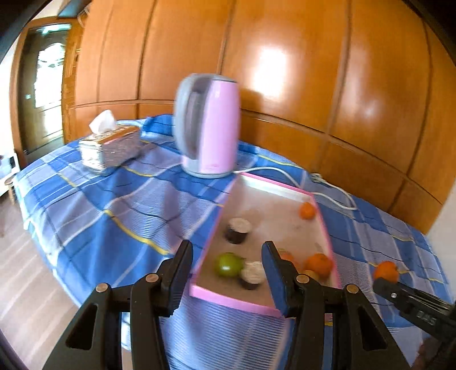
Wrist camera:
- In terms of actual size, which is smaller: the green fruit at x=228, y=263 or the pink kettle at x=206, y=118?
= green fruit
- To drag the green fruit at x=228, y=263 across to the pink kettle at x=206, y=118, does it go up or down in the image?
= up
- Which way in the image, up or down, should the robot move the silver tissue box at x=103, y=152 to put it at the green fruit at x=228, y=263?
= down
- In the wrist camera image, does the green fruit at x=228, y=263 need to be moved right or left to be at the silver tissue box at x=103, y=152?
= left
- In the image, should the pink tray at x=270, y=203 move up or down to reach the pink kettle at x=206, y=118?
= up
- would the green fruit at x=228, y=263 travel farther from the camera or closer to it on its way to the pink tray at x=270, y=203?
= farther
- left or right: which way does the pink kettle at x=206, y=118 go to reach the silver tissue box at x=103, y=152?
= left
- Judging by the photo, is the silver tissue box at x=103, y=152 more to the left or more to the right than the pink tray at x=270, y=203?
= left
